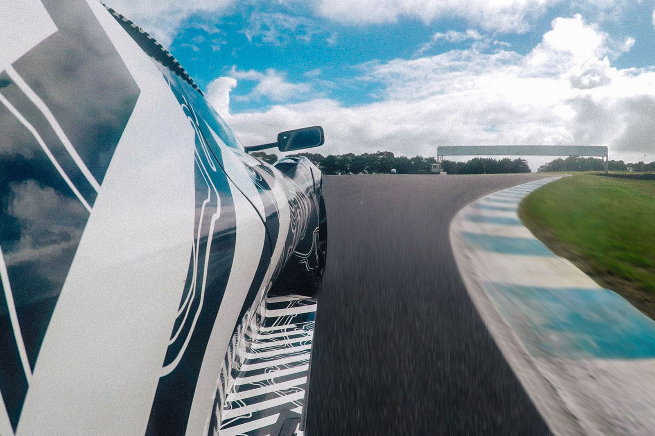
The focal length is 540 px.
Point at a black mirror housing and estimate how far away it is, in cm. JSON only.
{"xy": [301, 139], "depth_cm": 206.1}
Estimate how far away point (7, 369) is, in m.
1.620
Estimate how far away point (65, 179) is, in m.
1.642
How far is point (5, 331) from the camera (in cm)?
162.0
